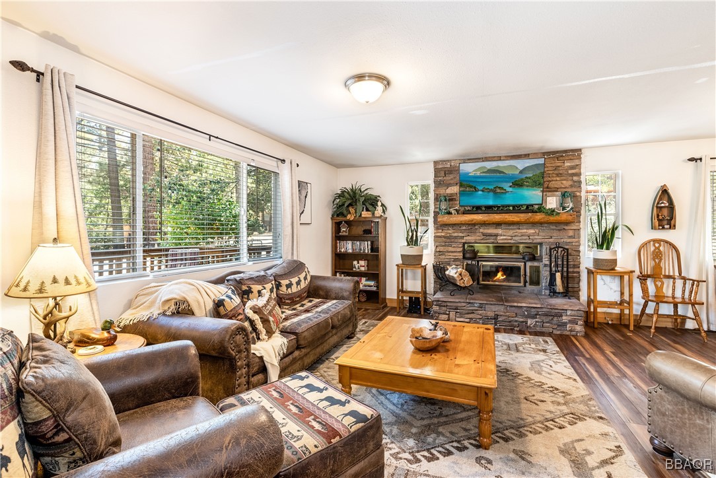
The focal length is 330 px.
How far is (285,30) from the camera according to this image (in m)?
1.92

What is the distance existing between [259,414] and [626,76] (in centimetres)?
325

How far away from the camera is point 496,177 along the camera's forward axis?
4945 millimetres

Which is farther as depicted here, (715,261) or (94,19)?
(715,261)

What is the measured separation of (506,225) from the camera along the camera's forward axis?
494 centimetres

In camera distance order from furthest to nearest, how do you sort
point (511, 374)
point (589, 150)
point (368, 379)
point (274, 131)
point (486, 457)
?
point (589, 150) → point (274, 131) → point (511, 374) → point (368, 379) → point (486, 457)

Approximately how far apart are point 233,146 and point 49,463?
3124 mm

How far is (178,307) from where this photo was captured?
7.66ft

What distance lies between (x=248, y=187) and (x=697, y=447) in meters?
4.01

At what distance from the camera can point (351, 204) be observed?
557 centimetres

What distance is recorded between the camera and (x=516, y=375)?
2807 millimetres

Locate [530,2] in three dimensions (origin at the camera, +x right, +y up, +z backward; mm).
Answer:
(881, 1208, -1678)

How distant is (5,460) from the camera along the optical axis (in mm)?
737

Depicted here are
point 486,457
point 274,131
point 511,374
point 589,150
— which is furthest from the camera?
point 589,150

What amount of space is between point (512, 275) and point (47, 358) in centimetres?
512

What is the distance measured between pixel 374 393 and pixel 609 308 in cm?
381

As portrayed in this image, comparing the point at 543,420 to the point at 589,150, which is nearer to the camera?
the point at 543,420

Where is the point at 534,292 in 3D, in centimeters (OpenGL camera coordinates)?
(256, -78, -477)

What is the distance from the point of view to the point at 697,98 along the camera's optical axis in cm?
285

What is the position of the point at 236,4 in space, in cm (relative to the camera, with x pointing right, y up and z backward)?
(-63, 121, -170)

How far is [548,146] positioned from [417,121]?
7.34ft

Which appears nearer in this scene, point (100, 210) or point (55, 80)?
point (55, 80)

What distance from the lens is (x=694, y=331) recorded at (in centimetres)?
403
